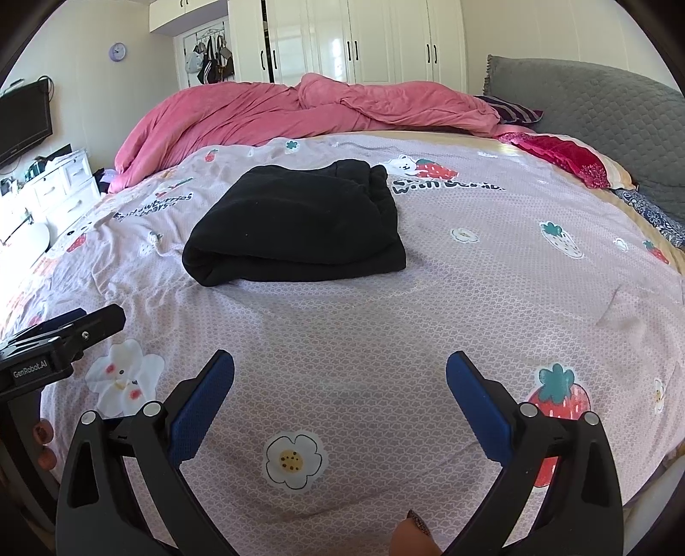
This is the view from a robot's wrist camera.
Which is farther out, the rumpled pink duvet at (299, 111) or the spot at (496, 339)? the rumpled pink duvet at (299, 111)
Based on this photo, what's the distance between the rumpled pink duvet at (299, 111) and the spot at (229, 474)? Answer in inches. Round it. 46 inches
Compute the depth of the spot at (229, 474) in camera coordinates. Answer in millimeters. 99 millimeters
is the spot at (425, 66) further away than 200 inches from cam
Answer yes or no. no
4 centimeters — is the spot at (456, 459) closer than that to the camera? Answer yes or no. no
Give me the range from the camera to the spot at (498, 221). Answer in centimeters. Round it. 28 centimeters
